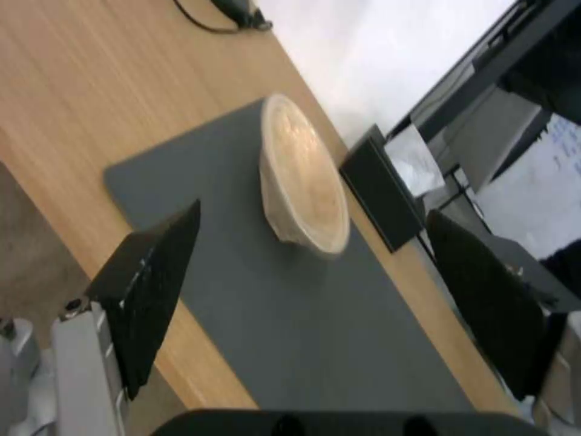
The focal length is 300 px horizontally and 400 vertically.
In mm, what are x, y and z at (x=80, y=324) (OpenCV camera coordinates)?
(-51, 19, 71)

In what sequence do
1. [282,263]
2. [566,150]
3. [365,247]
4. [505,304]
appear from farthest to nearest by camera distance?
1. [566,150]
2. [365,247]
3. [282,263]
4. [505,304]

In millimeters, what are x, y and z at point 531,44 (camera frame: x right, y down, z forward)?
(592, -324, 705)

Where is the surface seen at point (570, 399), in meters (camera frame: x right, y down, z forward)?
(0.070, 0.033, 0.072)

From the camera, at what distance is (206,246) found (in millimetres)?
314

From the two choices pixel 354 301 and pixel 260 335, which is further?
pixel 354 301

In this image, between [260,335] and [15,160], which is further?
[260,335]

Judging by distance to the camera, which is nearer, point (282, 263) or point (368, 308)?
point (282, 263)

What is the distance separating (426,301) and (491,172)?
1125 mm

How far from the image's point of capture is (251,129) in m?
0.481

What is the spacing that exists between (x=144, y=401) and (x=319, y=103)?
938mm

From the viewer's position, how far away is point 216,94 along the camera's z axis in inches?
17.91

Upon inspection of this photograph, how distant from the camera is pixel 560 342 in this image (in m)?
0.076

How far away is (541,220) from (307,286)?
283.1cm

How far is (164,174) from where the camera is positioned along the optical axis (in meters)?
0.314

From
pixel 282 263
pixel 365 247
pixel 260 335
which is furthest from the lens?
pixel 365 247

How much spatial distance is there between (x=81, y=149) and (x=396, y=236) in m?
0.613

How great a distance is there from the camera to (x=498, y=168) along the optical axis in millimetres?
1588

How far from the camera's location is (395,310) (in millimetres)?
583

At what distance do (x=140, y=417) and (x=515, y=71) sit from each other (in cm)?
138.7

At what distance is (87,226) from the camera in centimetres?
23.6

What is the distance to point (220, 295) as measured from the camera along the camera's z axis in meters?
0.300

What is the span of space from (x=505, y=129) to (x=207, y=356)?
1.747 metres
